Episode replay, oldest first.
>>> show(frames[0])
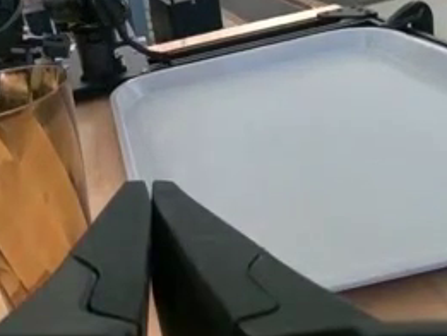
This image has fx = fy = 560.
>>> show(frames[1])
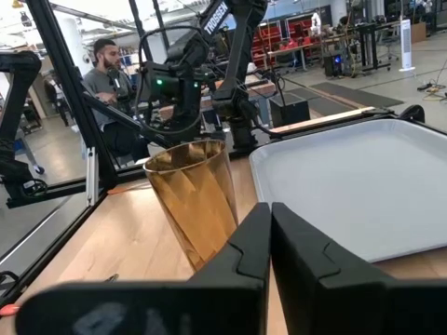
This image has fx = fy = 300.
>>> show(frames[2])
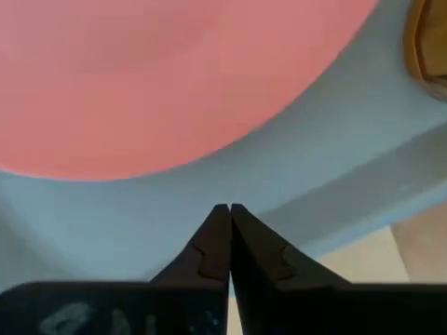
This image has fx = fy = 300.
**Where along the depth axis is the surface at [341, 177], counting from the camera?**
6.4 in

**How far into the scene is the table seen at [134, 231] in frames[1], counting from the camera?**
21.2 in

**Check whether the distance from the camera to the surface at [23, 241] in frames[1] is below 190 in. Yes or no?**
yes

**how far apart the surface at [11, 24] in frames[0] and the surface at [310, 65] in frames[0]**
14.5 in

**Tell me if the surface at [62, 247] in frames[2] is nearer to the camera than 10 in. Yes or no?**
yes

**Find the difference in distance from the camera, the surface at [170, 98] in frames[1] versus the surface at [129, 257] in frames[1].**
6.1 in

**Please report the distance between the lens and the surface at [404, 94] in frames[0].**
23.6 in

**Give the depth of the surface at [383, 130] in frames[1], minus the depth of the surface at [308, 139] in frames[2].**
20.3 in

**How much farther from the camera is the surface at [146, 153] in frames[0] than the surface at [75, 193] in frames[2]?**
15.9 in

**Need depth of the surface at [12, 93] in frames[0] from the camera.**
12.6 in

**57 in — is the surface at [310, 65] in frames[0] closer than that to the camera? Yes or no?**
yes

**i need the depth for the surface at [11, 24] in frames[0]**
22.4 in

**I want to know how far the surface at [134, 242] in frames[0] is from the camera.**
3.1 in

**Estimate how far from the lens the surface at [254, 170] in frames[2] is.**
6.4 in

